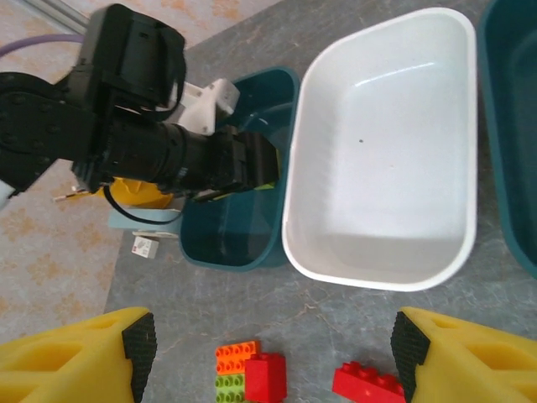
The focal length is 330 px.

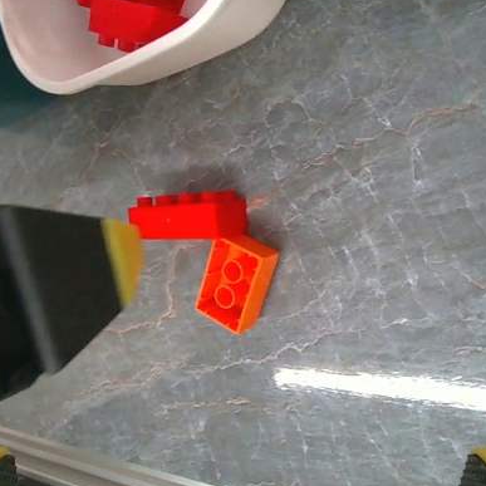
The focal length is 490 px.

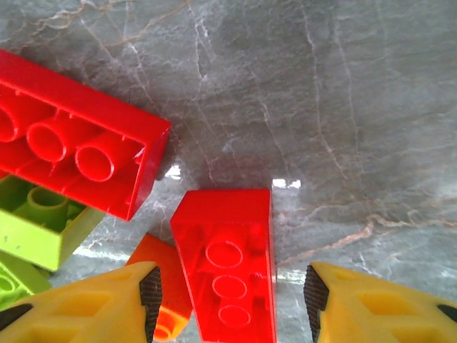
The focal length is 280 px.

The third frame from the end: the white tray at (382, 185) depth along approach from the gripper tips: 9.4 in.
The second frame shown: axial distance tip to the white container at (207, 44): 7.3 in.
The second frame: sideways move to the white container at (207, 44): Left 0.5 in.
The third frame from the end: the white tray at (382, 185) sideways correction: Right 4.4 in.
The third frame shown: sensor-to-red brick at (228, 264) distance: 3.8 in.
